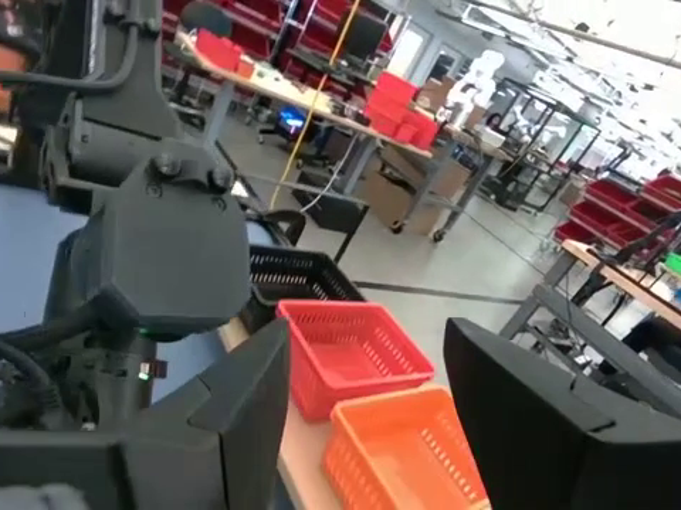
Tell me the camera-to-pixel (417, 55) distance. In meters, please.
4.84
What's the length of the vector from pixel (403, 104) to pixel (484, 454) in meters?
2.95
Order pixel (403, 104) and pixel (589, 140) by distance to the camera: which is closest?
pixel (403, 104)
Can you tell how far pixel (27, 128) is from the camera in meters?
0.56
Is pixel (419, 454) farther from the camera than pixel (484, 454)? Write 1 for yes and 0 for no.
1
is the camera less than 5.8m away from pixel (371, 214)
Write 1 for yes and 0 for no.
1
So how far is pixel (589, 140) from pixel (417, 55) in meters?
1.99
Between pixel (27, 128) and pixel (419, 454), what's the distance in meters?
0.60
